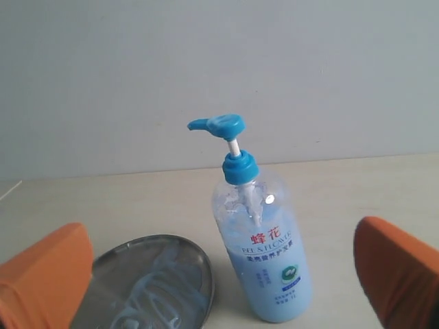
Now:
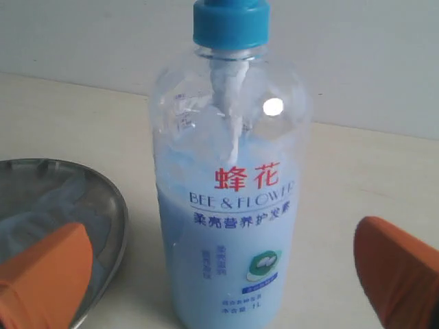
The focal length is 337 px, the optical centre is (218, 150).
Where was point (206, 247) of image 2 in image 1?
[257, 271]
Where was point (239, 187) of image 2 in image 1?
[263, 241]
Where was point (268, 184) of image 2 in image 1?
[276, 236]
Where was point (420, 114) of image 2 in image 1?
[388, 140]
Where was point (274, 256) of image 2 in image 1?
[294, 268]
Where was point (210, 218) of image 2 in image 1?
[254, 257]
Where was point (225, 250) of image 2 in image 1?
[266, 271]
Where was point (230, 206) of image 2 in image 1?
[262, 250]
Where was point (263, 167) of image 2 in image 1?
[271, 230]
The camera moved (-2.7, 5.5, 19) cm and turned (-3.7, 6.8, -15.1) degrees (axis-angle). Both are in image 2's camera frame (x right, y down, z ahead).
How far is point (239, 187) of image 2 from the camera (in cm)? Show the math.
In image 1: (263, 241)
Lens distortion: small
Without the rotation = (263, 241) rotated by (3.7, -6.8, 15.1) degrees = (201, 221)
Parallax in x = 201 - 239 = -38 px
Pixels from centre = 201 - 218 = -17 px
Depth = (focal length · move right - pixels from centre · move ahead) / parallax = (337 · (-2.7) - (-17) · 19) / (-38) = (-909.9 - (-323)) / (-38) = -586.9 / (-38) = 15.4 cm
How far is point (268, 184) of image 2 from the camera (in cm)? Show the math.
In image 1: (276, 236)
Lens distortion: small
Without the rotation = (276, 236) rotated by (3.7, -6.8, 15.1) degrees = (214, 219)
Parallax in x = 214 - 268 = -54 px
Pixels from centre = 214 - 218 = -4 px
Depth = (focal length · move right - pixels from centre · move ahead) / parallax = (337 · (-2.7) - (-4) · 19) / (-54) = (-909.9 - (-76)) / (-54) = -833.9 / (-54) = 15.4 cm
